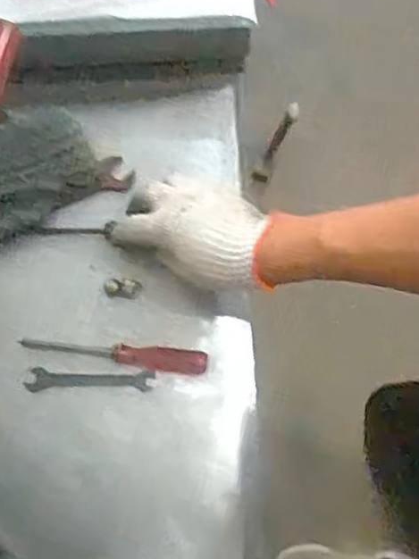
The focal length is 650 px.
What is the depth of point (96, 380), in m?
0.590
